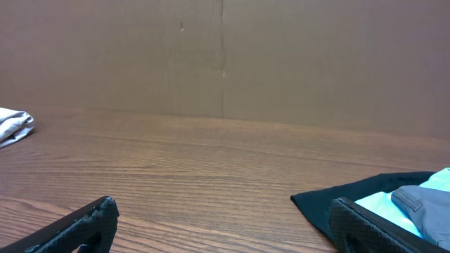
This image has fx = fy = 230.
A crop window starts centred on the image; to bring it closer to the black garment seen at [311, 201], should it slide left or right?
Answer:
Right.
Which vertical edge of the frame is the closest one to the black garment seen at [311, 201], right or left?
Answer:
Right.
